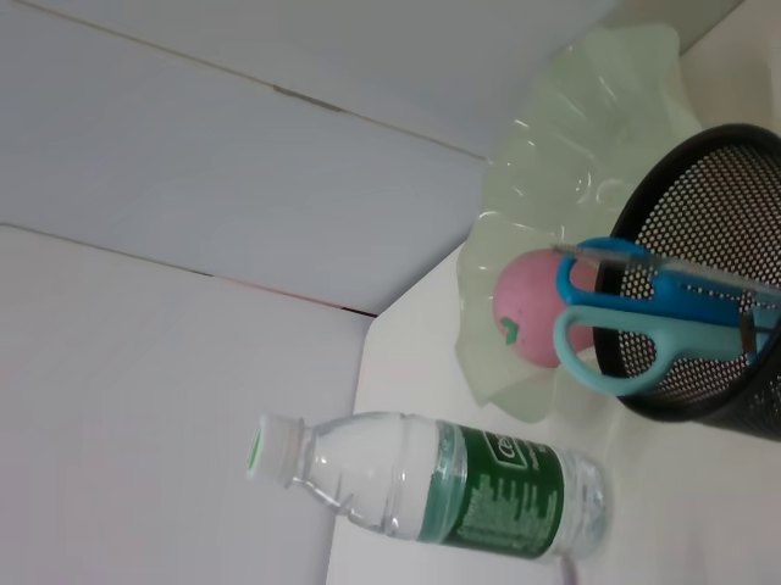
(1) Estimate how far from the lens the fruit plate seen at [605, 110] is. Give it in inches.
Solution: It's about 16.5 in away.
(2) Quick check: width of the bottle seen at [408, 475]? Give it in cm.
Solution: Best guess: 5.6 cm.
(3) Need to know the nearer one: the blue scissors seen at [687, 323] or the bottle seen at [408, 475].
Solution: The blue scissors, by the look of it.
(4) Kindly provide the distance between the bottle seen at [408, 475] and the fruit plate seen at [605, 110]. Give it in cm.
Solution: Roughly 23.3 cm in a straight line.
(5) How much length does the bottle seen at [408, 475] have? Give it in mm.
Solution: 177 mm, roughly.
